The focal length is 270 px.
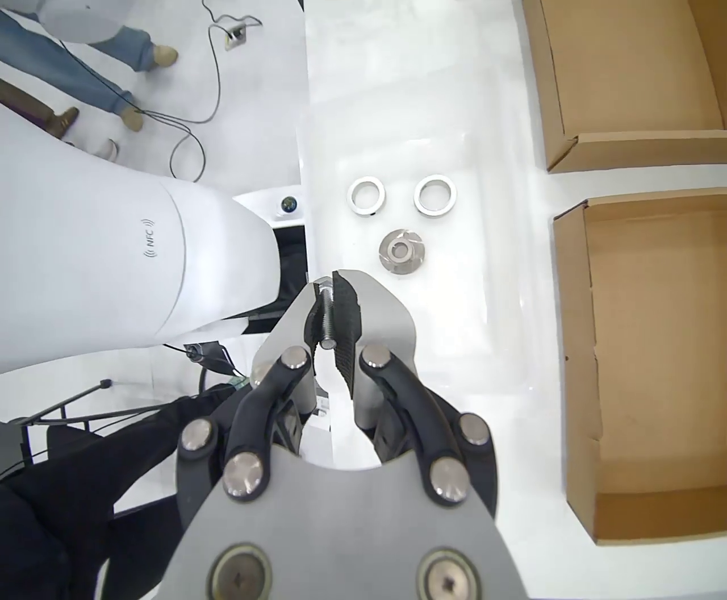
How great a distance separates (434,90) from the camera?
32.5 cm

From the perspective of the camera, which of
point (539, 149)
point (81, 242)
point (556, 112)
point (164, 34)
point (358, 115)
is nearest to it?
point (81, 242)

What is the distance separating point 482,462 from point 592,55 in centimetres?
45.2

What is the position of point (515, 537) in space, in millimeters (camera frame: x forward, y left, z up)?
(304, -206, -298)

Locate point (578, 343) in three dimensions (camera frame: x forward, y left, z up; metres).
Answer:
(0.247, -0.223, -0.049)

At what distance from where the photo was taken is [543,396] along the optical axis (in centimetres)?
29.7

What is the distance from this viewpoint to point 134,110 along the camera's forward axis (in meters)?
1.40

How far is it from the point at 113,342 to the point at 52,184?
156 mm

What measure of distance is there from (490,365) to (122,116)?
2.02m

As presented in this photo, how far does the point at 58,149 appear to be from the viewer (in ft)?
0.71

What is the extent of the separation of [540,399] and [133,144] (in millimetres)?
2076

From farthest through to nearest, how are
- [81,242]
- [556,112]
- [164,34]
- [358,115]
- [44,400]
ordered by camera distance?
[44,400]
[164,34]
[358,115]
[556,112]
[81,242]

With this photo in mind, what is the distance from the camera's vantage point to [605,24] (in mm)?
265

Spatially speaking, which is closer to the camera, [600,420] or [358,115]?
[600,420]

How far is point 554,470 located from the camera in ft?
0.96

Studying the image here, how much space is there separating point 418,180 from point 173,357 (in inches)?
60.16

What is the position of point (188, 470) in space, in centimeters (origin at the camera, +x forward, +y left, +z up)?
(6.3, 3.7, -4.2)

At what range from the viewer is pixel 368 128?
350 mm

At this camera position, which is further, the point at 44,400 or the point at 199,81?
the point at 44,400

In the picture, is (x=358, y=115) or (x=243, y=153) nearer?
(x=358, y=115)

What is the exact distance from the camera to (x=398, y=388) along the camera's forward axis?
0.08 meters

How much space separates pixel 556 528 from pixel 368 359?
408mm

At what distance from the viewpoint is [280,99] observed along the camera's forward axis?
3.778 ft
